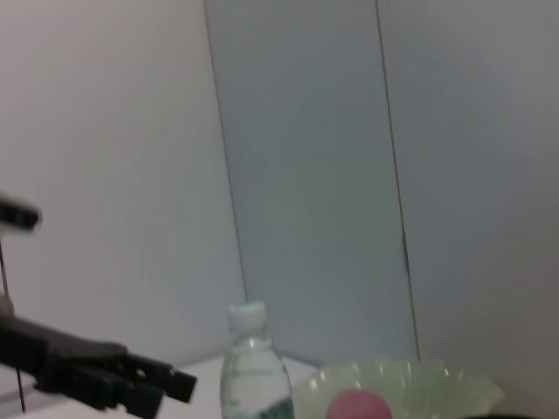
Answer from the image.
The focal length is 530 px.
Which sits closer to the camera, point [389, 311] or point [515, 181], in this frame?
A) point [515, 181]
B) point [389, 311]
A
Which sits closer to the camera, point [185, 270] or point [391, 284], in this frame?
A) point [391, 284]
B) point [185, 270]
A
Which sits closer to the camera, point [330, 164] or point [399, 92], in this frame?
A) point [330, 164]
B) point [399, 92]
B
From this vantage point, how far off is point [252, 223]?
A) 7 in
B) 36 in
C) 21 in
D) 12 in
B
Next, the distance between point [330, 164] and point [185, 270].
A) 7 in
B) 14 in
B
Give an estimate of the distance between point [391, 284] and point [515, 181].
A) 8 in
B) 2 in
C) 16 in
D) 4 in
A
